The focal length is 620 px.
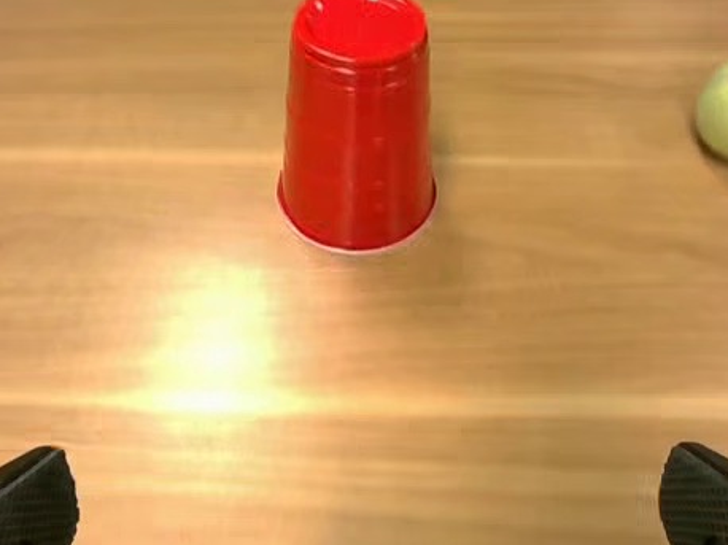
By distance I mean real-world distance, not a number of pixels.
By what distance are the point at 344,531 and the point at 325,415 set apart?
0.053 metres

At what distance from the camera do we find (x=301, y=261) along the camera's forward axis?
34.3 cm

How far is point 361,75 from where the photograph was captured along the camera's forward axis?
273 mm

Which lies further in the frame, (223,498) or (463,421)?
(463,421)

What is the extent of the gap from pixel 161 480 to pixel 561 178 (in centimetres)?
28.1

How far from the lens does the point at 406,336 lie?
317mm

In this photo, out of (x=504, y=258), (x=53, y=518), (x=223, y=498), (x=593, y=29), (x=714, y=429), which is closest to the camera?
(x=53, y=518)

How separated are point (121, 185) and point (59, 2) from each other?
216 millimetres

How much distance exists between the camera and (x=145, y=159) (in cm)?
38.6

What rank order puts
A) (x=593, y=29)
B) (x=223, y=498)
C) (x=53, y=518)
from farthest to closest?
(x=593, y=29), (x=223, y=498), (x=53, y=518)

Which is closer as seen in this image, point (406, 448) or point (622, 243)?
point (406, 448)

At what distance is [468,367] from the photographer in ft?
1.009

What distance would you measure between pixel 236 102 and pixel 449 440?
26.4 centimetres

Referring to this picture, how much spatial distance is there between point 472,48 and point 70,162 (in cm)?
29.0

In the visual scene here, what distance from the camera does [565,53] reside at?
458 millimetres

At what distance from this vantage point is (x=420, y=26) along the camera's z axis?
0.928 feet

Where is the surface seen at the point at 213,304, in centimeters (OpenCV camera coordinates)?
(-7.9, 1.7, 32.6)

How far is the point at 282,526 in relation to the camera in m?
0.263

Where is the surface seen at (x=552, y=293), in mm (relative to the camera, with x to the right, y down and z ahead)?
(101, 11, 334)

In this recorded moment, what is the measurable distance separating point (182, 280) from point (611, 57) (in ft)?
1.133

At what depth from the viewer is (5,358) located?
1.001 feet

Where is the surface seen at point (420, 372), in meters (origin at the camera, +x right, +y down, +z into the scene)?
(0.028, 0.049, 0.306)

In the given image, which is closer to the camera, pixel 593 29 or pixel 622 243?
pixel 622 243
